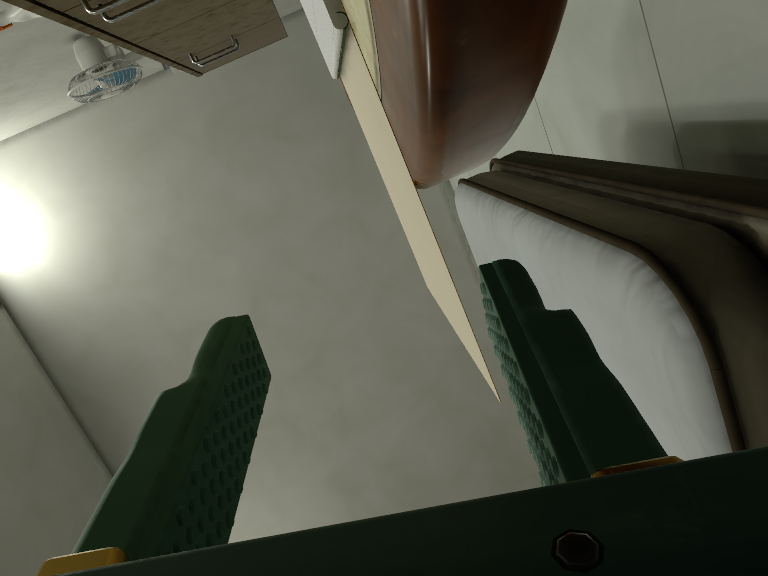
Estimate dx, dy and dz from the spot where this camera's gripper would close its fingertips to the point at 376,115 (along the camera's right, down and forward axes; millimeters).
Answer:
(0, -77, 82)

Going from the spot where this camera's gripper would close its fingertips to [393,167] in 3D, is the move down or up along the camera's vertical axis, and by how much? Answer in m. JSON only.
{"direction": "up", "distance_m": 0.062}

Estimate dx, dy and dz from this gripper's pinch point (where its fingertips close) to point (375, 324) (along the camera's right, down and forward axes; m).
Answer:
(-0.048, 0.211, 3.432)

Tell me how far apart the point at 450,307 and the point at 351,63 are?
0.116m

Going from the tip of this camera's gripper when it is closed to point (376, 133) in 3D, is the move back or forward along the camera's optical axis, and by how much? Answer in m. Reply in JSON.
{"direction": "forward", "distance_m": 0.122}

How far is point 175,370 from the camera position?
11.634 feet

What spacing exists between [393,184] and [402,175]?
0.074m

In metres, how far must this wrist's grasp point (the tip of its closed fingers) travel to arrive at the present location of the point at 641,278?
0.348

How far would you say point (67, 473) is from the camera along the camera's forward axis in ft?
10.815

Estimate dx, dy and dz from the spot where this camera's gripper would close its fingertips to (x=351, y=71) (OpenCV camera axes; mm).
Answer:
(-11, -105, 113)

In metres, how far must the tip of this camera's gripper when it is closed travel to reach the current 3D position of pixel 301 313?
3.410

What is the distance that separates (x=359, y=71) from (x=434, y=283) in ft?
0.415

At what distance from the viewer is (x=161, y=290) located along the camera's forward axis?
3414 mm

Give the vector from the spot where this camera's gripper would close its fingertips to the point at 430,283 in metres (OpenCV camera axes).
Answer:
(0.031, -0.012, 0.201)

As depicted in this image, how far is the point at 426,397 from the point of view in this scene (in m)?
3.741

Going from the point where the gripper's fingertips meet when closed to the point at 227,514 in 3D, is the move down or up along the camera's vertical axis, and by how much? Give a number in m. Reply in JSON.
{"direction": "down", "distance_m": 0.034}

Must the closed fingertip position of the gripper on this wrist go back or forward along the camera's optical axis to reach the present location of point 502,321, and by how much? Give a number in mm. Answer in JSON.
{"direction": "back", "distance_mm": 33}

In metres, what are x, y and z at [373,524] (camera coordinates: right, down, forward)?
(-0.001, 0.025, 0.064)

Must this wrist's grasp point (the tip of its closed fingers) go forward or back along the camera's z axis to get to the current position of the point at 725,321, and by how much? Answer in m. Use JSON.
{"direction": "forward", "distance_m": 0.257}

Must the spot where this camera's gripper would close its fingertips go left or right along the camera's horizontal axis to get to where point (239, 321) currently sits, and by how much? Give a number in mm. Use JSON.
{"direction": "left", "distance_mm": 32}
